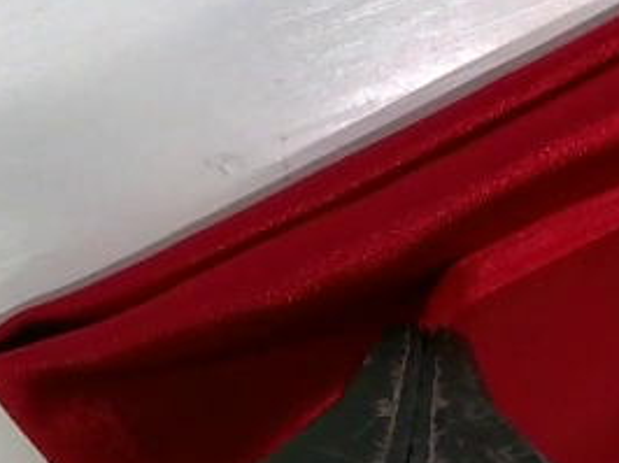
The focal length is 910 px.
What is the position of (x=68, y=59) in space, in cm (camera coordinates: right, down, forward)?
(-3.1, -2.3, 12.7)

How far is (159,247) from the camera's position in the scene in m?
0.140

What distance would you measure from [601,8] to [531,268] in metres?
0.044

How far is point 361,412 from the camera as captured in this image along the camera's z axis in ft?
0.340

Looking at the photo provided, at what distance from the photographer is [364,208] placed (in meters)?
0.137

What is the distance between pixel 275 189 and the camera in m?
0.141

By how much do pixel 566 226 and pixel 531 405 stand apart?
3.8 cm

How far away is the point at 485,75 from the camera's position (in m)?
0.142

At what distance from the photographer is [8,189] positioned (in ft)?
0.432

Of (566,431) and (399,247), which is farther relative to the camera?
(566,431)

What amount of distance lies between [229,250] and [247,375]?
0.068ft

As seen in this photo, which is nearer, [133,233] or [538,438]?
[133,233]

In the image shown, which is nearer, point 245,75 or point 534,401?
point 245,75

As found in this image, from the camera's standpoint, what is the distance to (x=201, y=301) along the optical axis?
13.4 centimetres

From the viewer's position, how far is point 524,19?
140mm

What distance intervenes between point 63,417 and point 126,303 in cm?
1.9

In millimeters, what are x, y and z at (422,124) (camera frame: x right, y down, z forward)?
(18, -17, 141)

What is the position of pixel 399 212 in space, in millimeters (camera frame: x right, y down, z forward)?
(14, -3, 136)

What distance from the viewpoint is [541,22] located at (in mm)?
141

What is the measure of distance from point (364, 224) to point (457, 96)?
1.03 inches

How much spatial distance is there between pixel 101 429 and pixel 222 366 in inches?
0.77
